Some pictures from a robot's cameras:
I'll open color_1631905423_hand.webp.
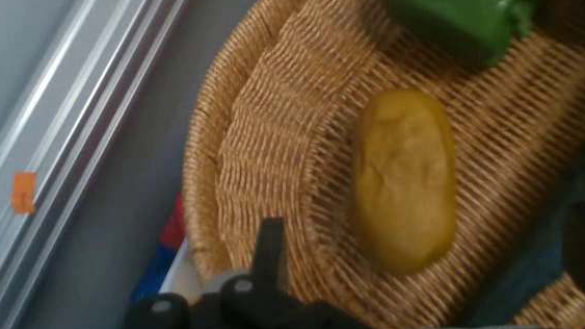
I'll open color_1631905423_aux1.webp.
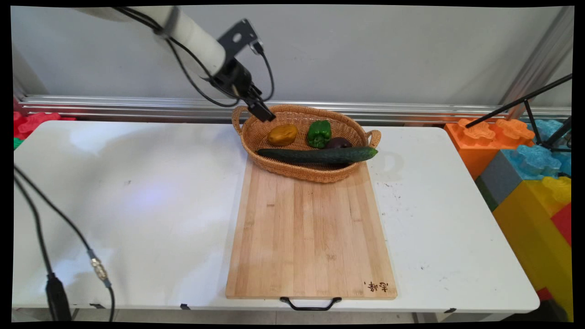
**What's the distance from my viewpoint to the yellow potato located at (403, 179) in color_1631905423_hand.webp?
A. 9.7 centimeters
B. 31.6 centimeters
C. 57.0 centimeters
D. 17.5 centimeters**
B. 31.6 centimeters

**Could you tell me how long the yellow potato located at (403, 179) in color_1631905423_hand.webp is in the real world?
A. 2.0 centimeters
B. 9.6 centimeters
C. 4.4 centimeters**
B. 9.6 centimeters

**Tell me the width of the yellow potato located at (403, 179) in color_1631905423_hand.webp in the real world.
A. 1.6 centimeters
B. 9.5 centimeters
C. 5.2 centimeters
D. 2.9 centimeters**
C. 5.2 centimeters

